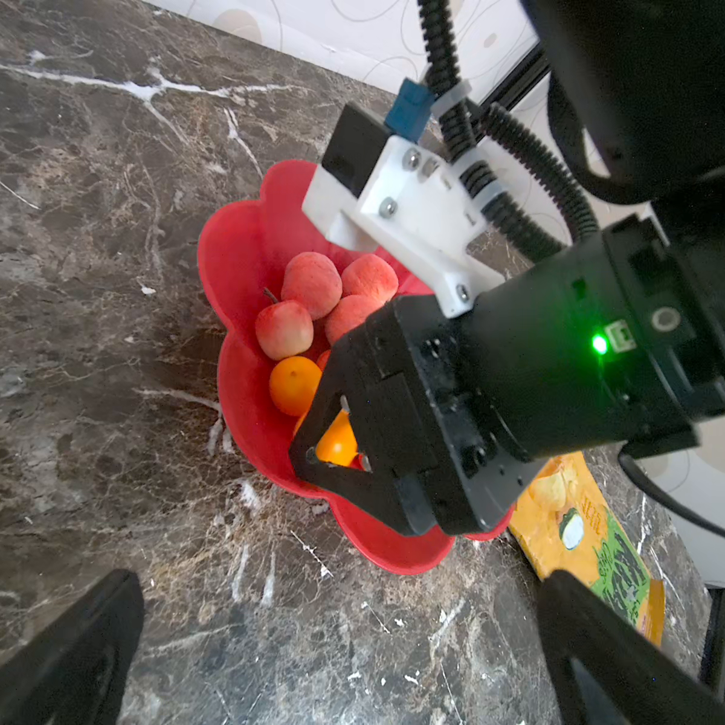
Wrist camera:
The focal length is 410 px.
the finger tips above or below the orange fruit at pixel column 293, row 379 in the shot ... below
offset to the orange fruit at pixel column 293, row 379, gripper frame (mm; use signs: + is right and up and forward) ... (-25, -24, 139)
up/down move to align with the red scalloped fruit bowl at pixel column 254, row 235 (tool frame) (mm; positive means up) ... 42
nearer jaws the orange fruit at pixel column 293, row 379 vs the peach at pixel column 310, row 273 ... orange fruit
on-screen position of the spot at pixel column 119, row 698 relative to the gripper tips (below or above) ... below
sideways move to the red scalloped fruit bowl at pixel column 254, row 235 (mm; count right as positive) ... -50
